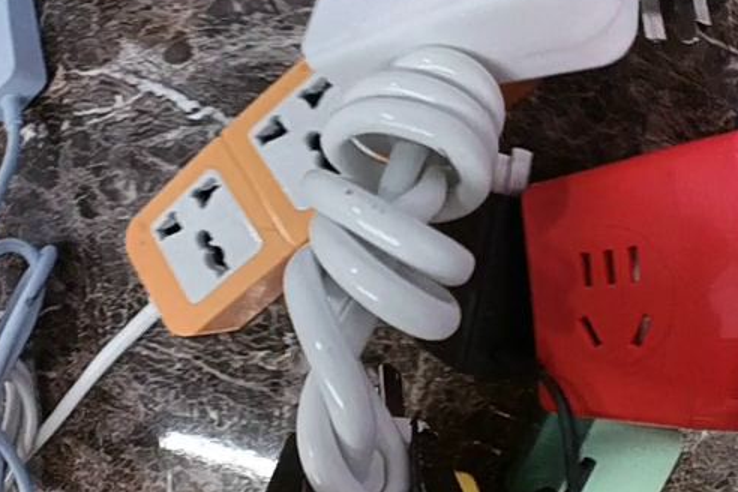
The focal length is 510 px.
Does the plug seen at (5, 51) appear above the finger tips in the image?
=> Yes.
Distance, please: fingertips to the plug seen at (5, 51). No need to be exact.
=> 26 cm.
